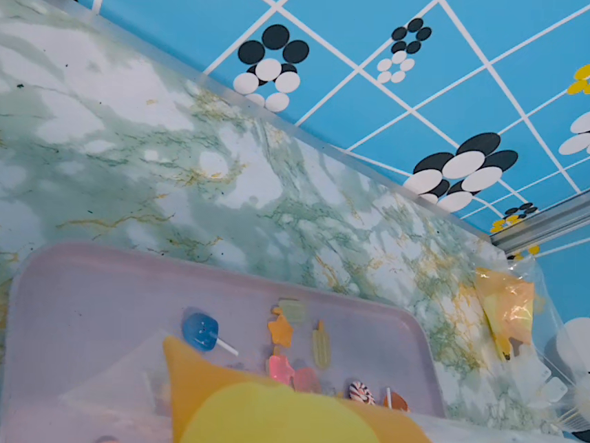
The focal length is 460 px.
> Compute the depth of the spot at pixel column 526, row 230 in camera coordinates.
The camera is 825 millimeters from the spot at pixel column 526, row 230.
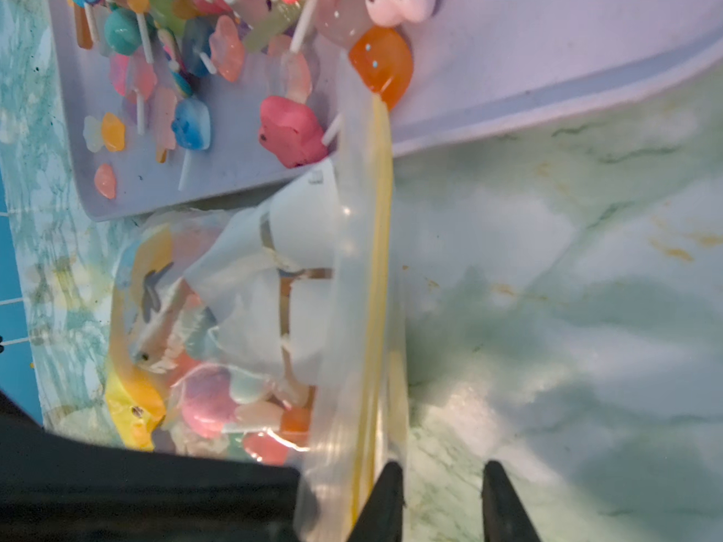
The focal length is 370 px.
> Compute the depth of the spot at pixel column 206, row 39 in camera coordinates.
The camera is 171 millimeters from the spot at pixel column 206, row 39.
